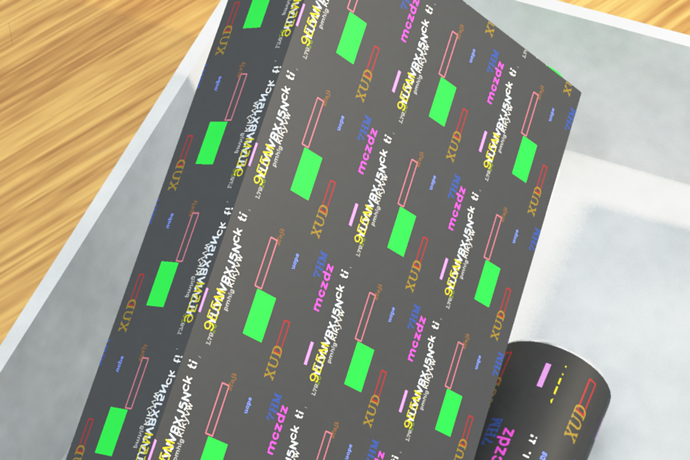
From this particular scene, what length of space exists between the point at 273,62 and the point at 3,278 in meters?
0.36

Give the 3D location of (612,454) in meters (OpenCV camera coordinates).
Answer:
(0.145, 0.121, 0.949)

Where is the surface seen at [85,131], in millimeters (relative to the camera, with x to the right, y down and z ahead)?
(-164, -62, 1113)

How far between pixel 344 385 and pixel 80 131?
1.295 ft

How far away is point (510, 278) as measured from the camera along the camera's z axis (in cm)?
85.8

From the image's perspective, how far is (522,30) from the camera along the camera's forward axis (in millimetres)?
1012

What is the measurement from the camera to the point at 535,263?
40.47 inches

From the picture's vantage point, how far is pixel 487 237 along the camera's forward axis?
0.84 meters

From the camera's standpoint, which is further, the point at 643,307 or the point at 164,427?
the point at 643,307

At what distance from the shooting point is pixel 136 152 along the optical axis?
0.94 metres

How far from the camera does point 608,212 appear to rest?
3.437 ft

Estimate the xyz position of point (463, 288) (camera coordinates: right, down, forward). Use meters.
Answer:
(0.056, 0.028, 0.834)

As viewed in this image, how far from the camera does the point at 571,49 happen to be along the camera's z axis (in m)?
1.01

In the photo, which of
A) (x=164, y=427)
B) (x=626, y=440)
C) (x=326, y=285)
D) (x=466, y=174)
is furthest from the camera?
(x=626, y=440)

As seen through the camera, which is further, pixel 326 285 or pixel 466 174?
pixel 466 174

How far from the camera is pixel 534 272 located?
102.4cm

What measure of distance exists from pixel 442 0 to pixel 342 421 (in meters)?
0.20

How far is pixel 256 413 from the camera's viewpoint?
2.446ft

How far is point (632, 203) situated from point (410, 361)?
28.9 centimetres

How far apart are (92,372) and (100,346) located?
0.049 feet

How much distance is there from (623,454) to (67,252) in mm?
316

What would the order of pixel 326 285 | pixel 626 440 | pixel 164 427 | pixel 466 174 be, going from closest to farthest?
1. pixel 164 427
2. pixel 326 285
3. pixel 466 174
4. pixel 626 440
